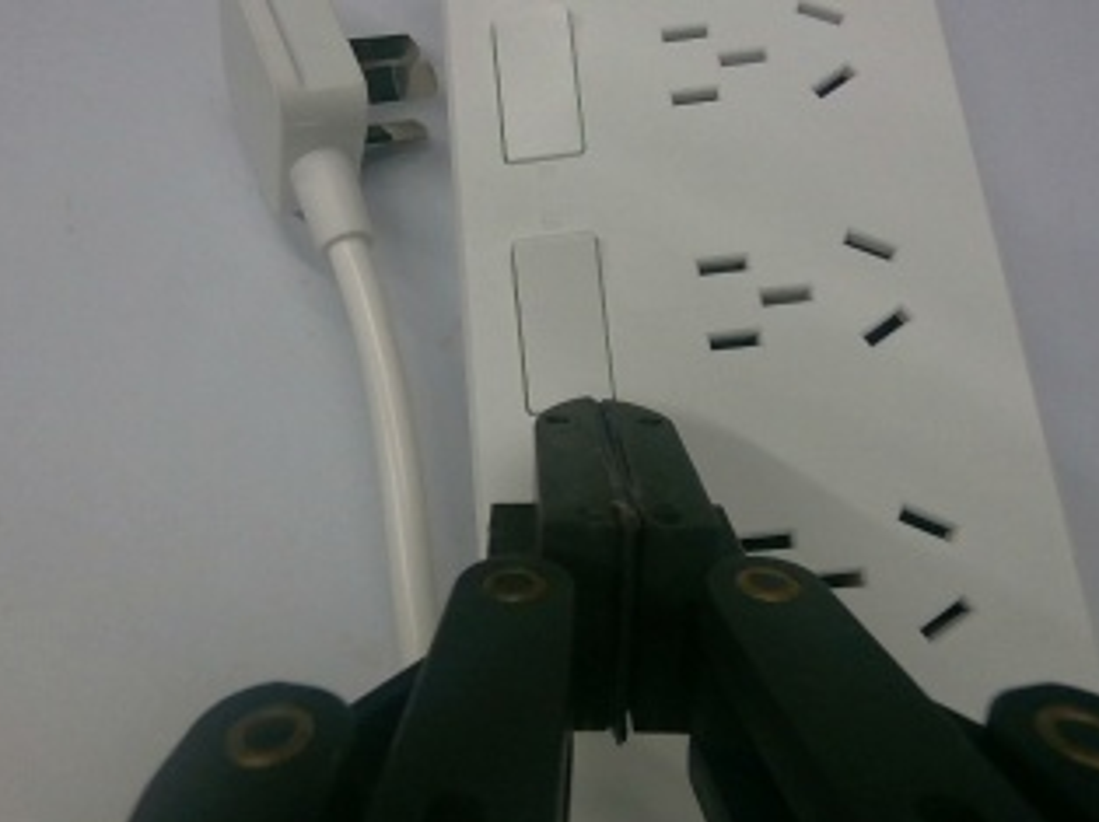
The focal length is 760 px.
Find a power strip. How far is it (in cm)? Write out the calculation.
Location: (729, 271)
Edge pixels: (472, 374), (1017, 338)
Apparent span = sqrt((1017 - 472)^2 + (374 - 338)^2) = 546 px
Physical span ≈ 8.4 cm
Depth = focal length * physical span / apparent span = 760 * 8.4 / 546 = 11.7 cm
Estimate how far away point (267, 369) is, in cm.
15.3
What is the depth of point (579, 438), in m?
0.09
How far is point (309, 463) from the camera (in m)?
0.15
